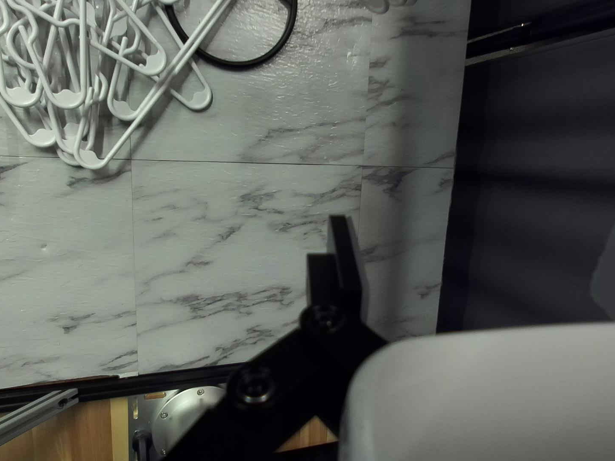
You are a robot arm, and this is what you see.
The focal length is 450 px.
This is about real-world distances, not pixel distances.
Operator: How much is the distance from point (515, 106) to point (552, 28)? No need to be exact. Reply in plain English.
Robot: The estimated distance from point (552, 28) to point (515, 106) is 5 in.
Operator: How far away from the viewer does point (412, 205) sit? No need to be exact. Reply in plain English.
Robot: The z-distance from the camera to point (412, 205) is 27 in.
Operator: Distance of point (552, 28) from the lens? No need to be exact. Reply in plain English.
Robot: Point (552, 28) has a depth from the camera of 26 in.
Operator: the depth at point (321, 290)? No need to be exact. Reply in plain English.
Robot: The camera is separated from point (321, 290) by 5 in.
Operator: Please compare point (197, 121) and point (476, 193) and say which is nearer to the camera. Reply in plain English.
Robot: Between point (197, 121) and point (476, 193), the one more in the foreground is point (197, 121).
Operator: Between point (412, 205) and point (321, 290), what's the distance? No need to be exact. Reply in plain English.
Robot: The distance from point (412, 205) to point (321, 290) is 24 in.
